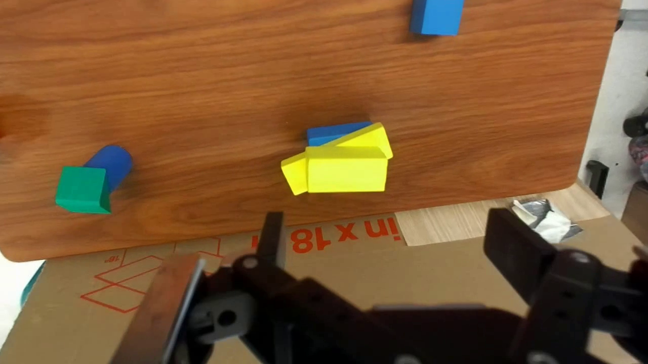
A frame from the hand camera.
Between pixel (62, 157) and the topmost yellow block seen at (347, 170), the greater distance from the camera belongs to pixel (62, 157).
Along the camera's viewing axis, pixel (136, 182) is thirty-five centimetres out.
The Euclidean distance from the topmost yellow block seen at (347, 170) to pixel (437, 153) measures twelve centimetres.
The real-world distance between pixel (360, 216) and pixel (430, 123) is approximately twelve centimetres.
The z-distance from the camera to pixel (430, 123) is thirty-five centimetres.
